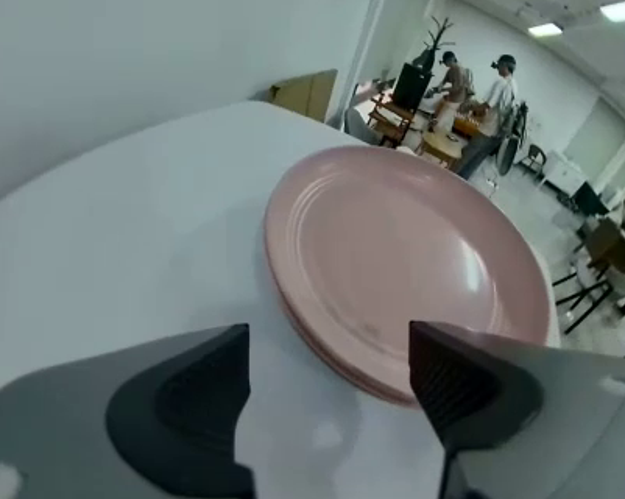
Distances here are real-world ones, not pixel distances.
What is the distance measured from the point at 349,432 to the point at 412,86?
317.4cm

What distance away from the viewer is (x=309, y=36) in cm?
63.3

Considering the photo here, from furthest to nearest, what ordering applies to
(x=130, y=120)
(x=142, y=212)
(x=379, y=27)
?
(x=379, y=27), (x=130, y=120), (x=142, y=212)

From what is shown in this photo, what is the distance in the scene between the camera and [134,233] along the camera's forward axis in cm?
19.6

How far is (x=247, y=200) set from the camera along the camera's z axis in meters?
0.248

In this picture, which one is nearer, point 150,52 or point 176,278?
point 176,278

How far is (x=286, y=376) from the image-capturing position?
0.512 ft

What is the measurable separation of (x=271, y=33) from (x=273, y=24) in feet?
0.089

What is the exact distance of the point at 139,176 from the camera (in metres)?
0.236

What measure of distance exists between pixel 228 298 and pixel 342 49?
121.6 centimetres

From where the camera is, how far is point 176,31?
0.304 metres

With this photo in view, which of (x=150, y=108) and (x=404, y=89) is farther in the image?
(x=404, y=89)

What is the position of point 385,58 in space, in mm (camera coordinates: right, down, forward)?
(800, -2147, 2056)

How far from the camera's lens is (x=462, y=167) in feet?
7.128

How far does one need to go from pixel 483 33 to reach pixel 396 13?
2876 millimetres

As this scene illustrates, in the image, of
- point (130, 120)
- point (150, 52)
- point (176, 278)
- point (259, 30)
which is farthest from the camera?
point (259, 30)

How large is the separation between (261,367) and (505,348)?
145mm

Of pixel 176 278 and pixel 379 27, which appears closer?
pixel 176 278

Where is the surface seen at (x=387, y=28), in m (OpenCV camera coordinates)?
(0.679, -2.089, 1.590)

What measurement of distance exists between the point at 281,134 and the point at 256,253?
227 millimetres

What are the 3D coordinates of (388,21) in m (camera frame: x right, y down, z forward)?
(0.675, -2.111, 1.509)

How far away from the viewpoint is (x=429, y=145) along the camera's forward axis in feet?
6.751

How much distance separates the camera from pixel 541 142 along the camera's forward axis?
312.8cm
